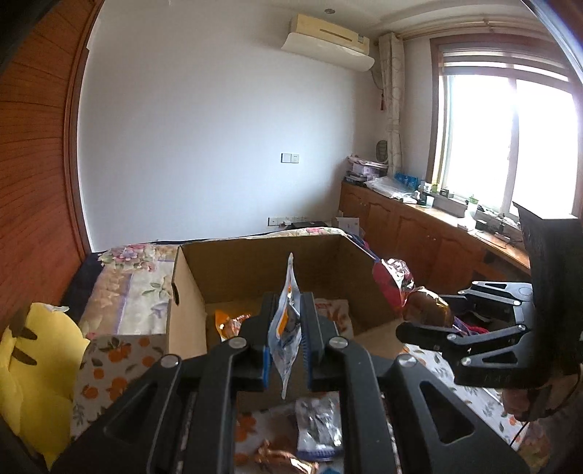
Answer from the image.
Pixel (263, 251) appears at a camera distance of 39 centimeters.
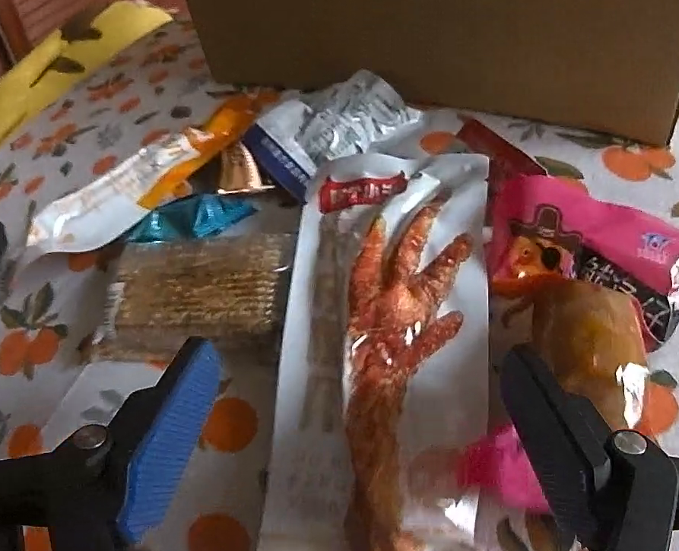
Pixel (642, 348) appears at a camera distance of 11 centimeters.
